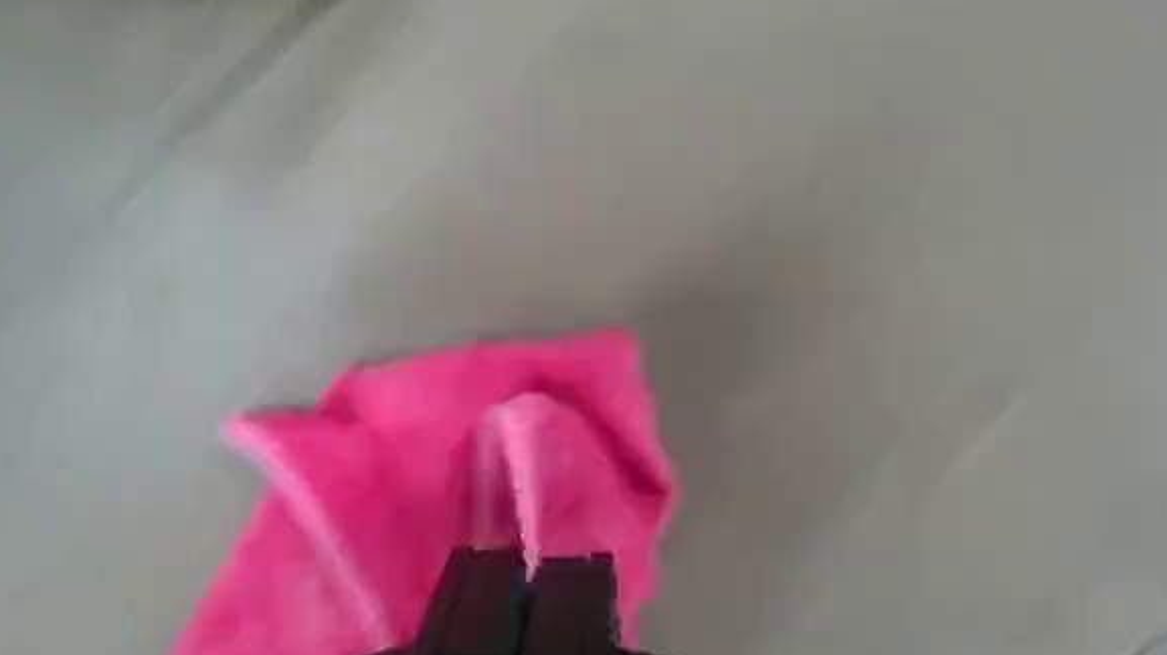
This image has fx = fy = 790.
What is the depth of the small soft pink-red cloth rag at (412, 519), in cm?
21.3
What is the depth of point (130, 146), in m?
0.20
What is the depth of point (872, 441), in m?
0.24
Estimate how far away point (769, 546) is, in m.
0.24
